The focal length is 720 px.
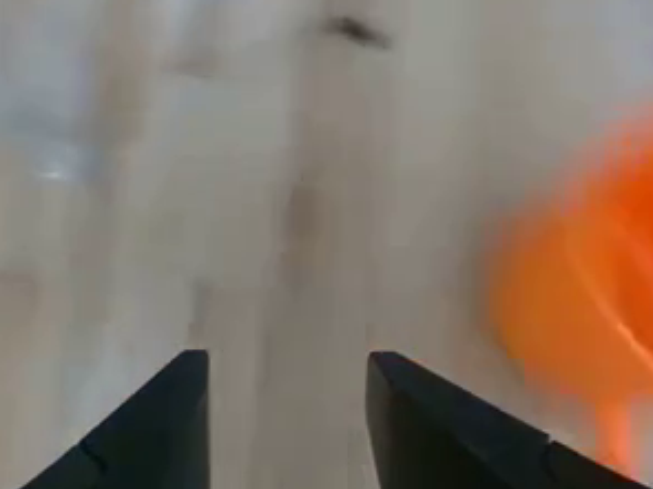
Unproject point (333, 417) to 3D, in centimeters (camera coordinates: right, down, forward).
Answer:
(0.3, 9.9, 41.9)

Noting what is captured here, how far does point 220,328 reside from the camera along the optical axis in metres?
0.42

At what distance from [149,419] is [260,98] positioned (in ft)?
1.30

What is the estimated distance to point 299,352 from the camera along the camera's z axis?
425 millimetres

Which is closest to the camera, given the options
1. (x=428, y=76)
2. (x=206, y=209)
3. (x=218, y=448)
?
(x=218, y=448)

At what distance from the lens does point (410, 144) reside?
0.47 m

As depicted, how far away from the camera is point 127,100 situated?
0.45 m

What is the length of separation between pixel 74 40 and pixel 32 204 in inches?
4.38

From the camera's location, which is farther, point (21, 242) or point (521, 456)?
point (21, 242)

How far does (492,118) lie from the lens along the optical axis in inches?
18.84

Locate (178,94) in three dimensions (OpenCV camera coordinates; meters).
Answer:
(-0.094, -0.095, 0.451)

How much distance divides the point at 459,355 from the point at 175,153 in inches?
8.24

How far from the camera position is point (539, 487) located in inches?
2.77

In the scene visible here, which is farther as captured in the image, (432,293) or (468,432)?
(432,293)

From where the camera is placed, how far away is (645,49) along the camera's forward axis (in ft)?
1.66

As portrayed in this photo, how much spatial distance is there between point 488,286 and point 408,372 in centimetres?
36.0

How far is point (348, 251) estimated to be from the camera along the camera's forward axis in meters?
0.44

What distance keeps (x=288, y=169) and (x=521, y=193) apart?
0.15m

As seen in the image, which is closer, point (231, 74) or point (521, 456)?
point (521, 456)

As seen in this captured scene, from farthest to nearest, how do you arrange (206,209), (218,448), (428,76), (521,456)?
(428,76)
(206,209)
(218,448)
(521,456)

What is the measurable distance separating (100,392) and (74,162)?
0.14 m

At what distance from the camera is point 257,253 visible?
0.43 m

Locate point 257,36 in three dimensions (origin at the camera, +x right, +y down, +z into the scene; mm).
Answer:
(-45, -134, 468)
